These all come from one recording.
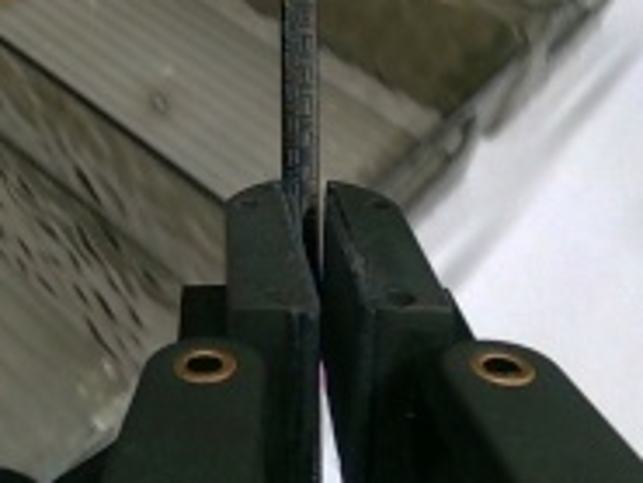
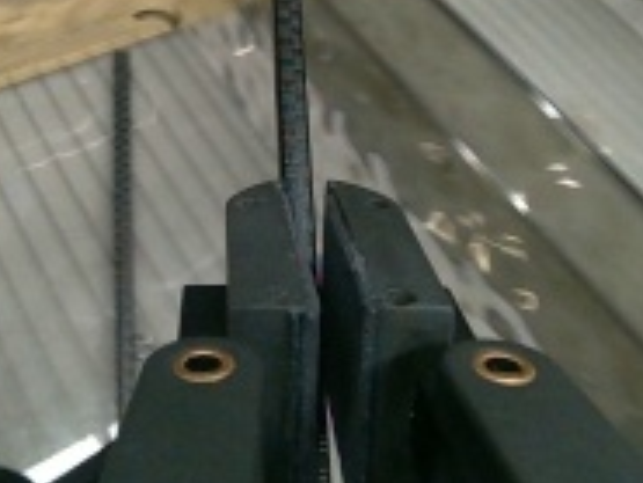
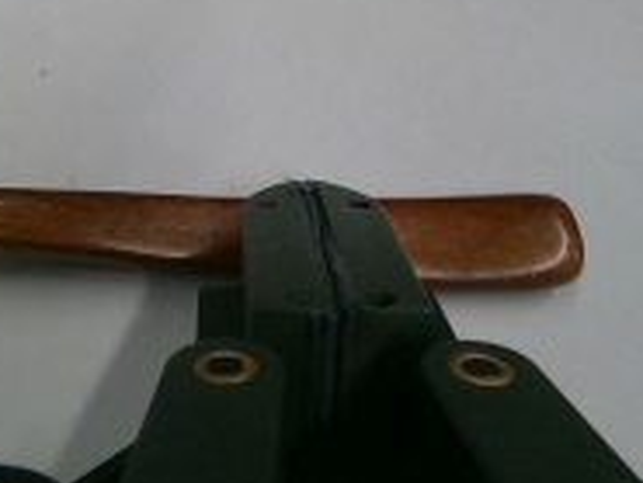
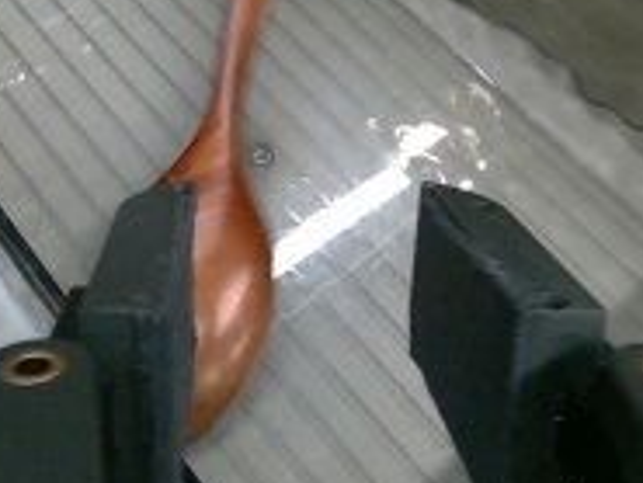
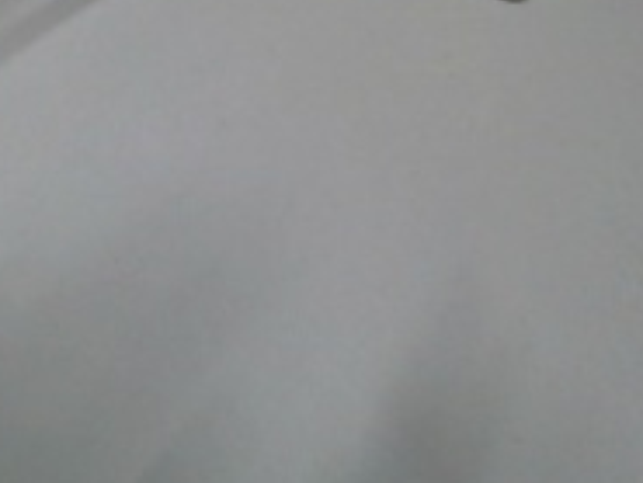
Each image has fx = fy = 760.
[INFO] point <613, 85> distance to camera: 0.238 m
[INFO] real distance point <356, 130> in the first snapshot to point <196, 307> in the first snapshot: 0.279 m
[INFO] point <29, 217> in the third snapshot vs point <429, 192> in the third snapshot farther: point <429, 192> in the third snapshot
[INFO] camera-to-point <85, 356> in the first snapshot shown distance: 0.264 m
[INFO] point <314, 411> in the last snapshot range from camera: 0.151 m
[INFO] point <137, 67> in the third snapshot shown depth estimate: 0.127 m
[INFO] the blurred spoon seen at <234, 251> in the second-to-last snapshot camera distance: 0.187 m
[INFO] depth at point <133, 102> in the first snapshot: 0.350 m
